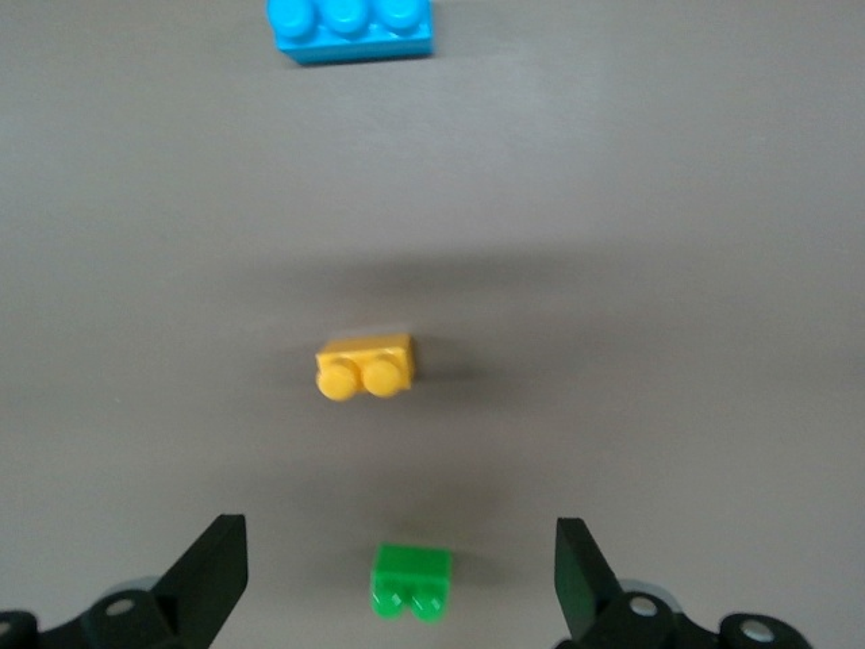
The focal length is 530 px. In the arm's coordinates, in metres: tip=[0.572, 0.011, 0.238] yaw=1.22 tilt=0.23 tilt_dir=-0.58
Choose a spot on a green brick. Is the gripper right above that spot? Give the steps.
Green brick: pixel (411, 582)
Spot straight below the gripper: (438, 313)
Gap right in the picture ≈ -0.025 m
Gap up in the picture ≈ -0.212 m
Picture right, in the arm's axes = (cos(yaw), sin(yaw)) = (cos(1.22), sin(1.22)) = (0.344, 0.939)
Picture up, in the arm's axes = (-sin(yaw), cos(yaw)) = (-0.939, 0.344)
Move = gap right × picture right + gap up × picture up = -0.025 × (0.344, 0.939) + (-0.212) × (-0.939, 0.344) = (0.190, -0.096) m
New position = tip + move = (0.572, 0.011) + (0.190, -0.096) = (0.762, -0.085) m
Length of the move = √(0.190² + (-0.096)²) = 0.213 m
Lined up (within 0.02 m)? 0.213 ≥ 0.02, so no
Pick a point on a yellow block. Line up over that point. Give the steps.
Yellow block: pixel (365, 368)
Spot straight below the gripper: (438, 313)
Gap right in the picture ≈ -0.049 m
Gap up in the picture ≈ -0.025 m
Picture right, in the arm's axes = (cos(yaw), sin(yaw)) = (cos(1.22), sin(1.22)) = (0.344, 0.939)
Picture up, in the arm's axes = (-sin(yaw), cos(yaw)) = (-0.939, 0.344)
Move = gap right × picture right + gap up × picture up = -0.049 × (0.344, 0.939) + (-0.025) × (-0.939, 0.344) = (0.007, -0.055) m
New position = tip + move = (0.572, 0.011) + (0.007, -0.055) = (0.579, -0.044) m
Length of the move = √(0.007² + (-0.055)²) = 0.055 m
Already lined up (within 0.02 m)? 0.055 ≥ 0.02, so no
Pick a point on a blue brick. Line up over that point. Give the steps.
Blue brick: pixel (352, 27)
Spot straight below the gripper: (438, 313)
Gap right in the picture ≈ -0.045 m
Gap up in the picture ≈ 0.185 m
Picture right, in the arm's axes = (cos(yaw), sin(yaw)) = (cos(1.22), sin(1.22)) = (0.344, 0.939)
Picture up, in the arm's axes = (-sin(yaw), cos(yaw)) = (-0.939, 0.344)
Move = gap right × picture right + gap up × picture up = -0.045 × (0.344, 0.939) + 0.185 × (-0.939, 0.344) = (-0.189, 0.021) m
New position = tip + move = (0.572, 0.011) + (-0.189, 0.021) = (0.383, 0.032) m
Length of the move = √((-0.189)² + 0.021²) = 0.190 m
Already lined up (within 0.02 m)? 0.190 ≥ 0.02, so no
